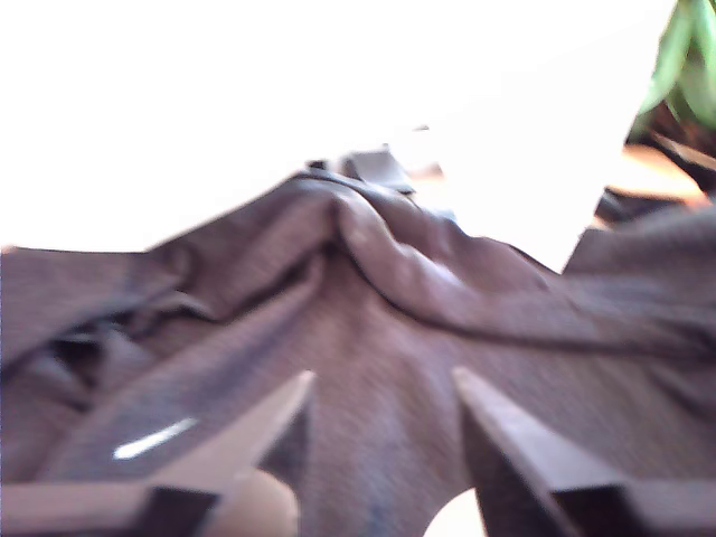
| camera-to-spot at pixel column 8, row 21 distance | 30.1 centimetres |
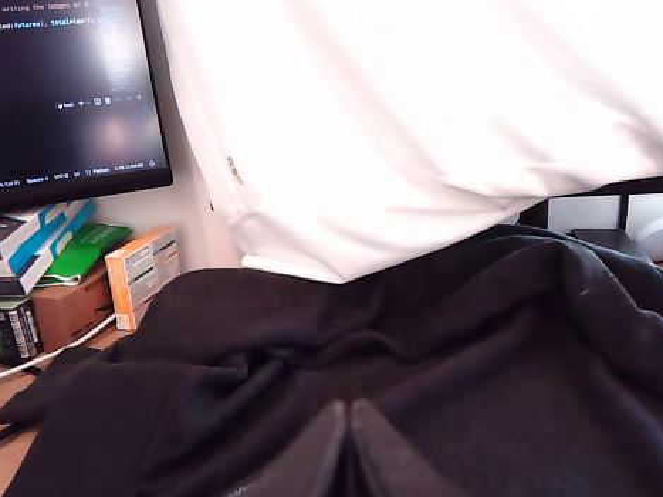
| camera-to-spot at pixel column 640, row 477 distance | 34.9 centimetres |
